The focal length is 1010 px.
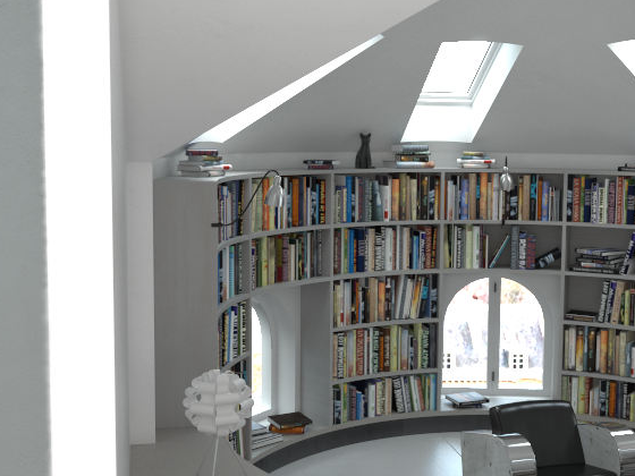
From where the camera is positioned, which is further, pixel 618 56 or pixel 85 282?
pixel 618 56

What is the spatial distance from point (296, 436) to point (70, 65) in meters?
4.96

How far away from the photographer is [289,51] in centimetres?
412

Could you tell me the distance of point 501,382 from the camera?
33707 mm

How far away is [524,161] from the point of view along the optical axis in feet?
25.9

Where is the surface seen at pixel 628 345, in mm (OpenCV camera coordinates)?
(2326, 802, 7390)

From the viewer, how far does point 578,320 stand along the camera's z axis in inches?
298

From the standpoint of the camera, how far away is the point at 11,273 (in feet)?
8.50

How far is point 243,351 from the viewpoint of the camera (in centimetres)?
650

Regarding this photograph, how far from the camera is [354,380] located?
7.47 meters

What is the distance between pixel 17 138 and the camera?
256 centimetres

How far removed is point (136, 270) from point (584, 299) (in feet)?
13.1

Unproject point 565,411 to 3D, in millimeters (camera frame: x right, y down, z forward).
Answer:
(1500, 1055, 6016)

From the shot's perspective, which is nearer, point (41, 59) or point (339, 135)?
point (41, 59)

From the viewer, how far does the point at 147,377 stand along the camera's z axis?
5.31 m

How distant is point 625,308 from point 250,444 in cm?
296

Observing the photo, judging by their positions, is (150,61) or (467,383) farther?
(467,383)

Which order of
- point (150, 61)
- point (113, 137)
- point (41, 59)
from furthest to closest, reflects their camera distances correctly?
point (150, 61)
point (113, 137)
point (41, 59)

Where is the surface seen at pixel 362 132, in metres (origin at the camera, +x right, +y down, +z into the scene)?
(0.33, -0.78, 7.42)

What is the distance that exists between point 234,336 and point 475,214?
2307 mm

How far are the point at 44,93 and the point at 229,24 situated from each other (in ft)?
4.73

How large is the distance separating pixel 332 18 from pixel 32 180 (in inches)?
65.7

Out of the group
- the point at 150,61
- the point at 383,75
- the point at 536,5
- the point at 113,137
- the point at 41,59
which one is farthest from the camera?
the point at 383,75
